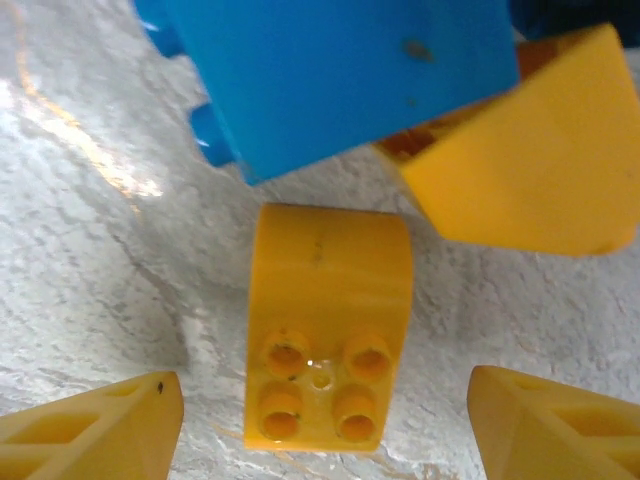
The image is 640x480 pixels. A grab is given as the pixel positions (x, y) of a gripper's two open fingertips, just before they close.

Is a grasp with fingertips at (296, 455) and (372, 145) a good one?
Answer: Yes

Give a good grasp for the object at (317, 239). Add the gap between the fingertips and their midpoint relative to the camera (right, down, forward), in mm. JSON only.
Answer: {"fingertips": [[201, 317], [431, 330]], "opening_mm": 54, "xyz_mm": [0, 20, 92]}

